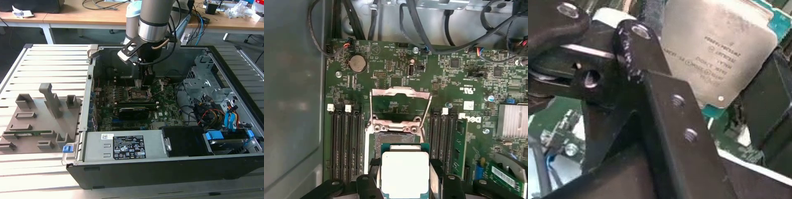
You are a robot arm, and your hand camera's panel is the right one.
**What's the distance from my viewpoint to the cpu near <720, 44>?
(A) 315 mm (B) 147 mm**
B

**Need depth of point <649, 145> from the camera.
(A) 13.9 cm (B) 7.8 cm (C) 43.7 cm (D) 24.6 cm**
B

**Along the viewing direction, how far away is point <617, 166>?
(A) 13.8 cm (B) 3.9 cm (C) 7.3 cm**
C

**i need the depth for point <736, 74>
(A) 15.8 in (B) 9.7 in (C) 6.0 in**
C

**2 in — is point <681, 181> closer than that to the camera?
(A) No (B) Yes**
A

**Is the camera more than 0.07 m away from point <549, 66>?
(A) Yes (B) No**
A

